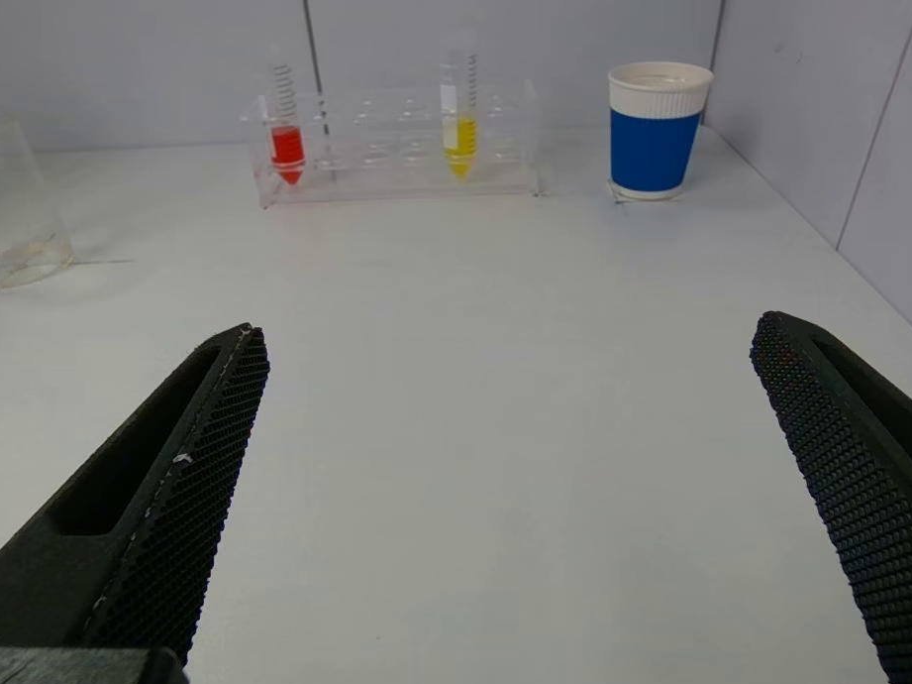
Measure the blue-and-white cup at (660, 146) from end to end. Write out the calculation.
True size ≈ 11.0 cm
Endpoints: (660, 61), (660, 198)
Apparent size = 198 - 61 = 137 px
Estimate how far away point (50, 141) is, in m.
0.70
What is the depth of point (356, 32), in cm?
62.8
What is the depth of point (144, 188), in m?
0.60
